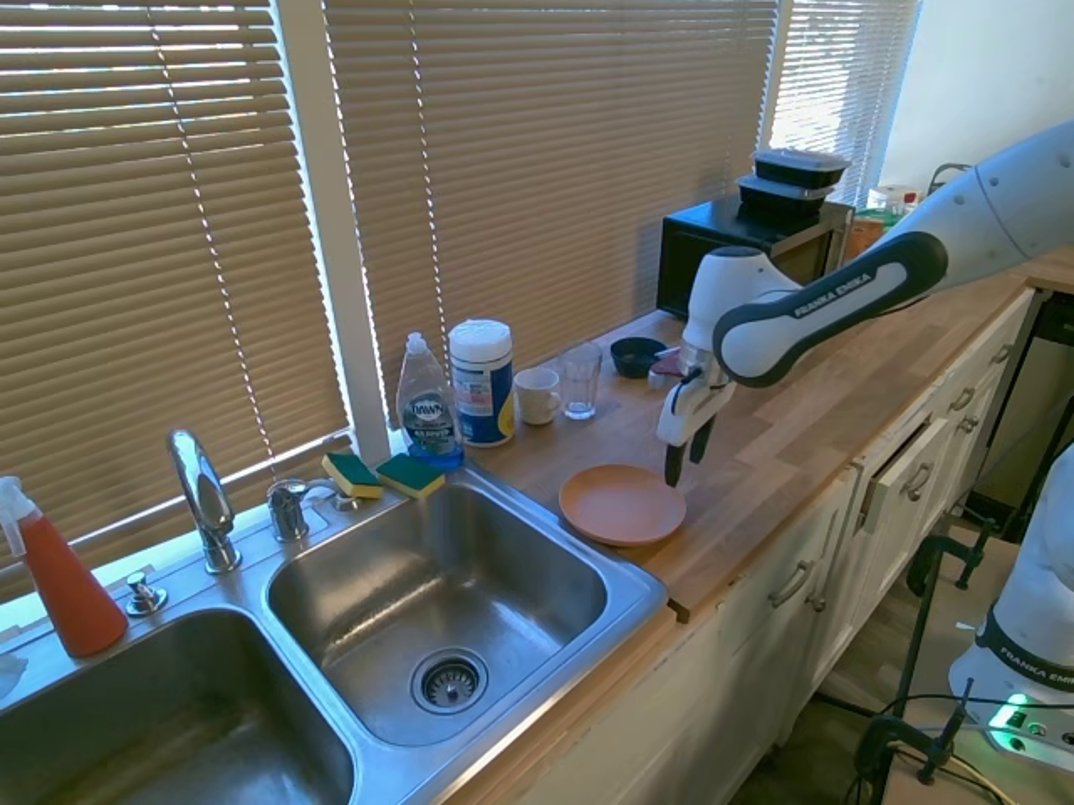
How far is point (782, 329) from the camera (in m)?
0.76
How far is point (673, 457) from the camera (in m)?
0.98
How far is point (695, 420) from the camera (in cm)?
94.8
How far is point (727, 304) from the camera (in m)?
0.87
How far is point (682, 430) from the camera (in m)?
0.91
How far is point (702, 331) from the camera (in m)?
0.91
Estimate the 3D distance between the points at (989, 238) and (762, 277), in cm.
25.0
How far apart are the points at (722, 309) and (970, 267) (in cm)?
27.9
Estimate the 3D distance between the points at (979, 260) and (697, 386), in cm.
35.4
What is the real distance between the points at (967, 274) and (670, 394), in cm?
36.1
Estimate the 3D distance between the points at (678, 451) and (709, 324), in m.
0.19
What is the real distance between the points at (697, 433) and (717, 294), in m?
0.27
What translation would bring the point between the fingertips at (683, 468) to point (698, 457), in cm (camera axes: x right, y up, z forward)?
2.9, 1.6, 2.3
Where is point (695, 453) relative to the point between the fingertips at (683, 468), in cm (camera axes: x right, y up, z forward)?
2.4, 2.2, 2.5
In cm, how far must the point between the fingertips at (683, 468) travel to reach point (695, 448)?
4.3
